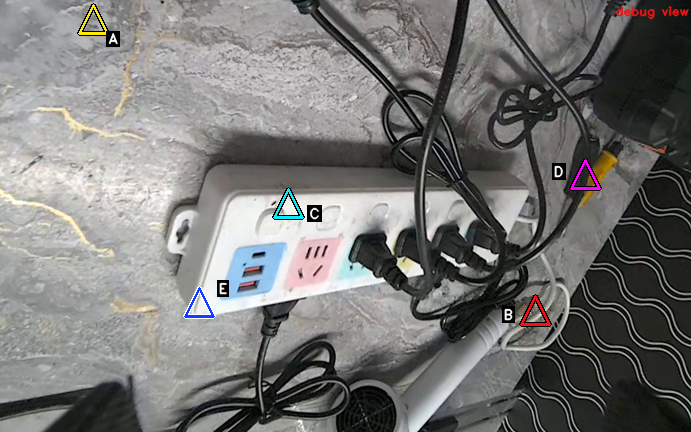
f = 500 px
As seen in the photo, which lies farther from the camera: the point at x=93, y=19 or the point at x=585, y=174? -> The point at x=585, y=174.
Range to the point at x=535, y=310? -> 26.8 inches.
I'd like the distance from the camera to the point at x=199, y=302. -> 11.3 inches.
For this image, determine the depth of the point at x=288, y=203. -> 11.1 inches.
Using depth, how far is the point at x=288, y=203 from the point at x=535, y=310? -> 19.9 inches.
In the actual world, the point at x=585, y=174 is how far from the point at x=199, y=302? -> 16.8 inches.
